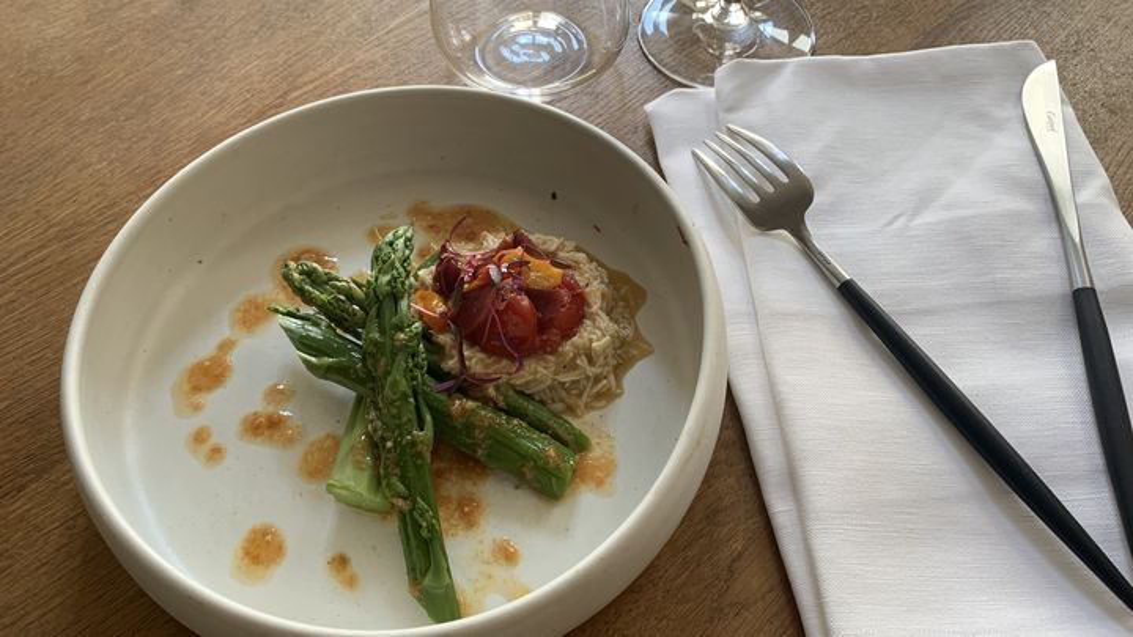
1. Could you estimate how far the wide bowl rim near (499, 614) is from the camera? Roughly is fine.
Close to 45cm.
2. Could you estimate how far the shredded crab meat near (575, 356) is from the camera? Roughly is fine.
Close to 54cm.
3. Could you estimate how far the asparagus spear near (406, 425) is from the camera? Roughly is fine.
Close to 52cm.
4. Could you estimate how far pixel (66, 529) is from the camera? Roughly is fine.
Close to 52cm.
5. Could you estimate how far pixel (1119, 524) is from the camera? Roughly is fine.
Close to 49cm.
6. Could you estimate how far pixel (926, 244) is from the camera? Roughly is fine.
Close to 57cm.
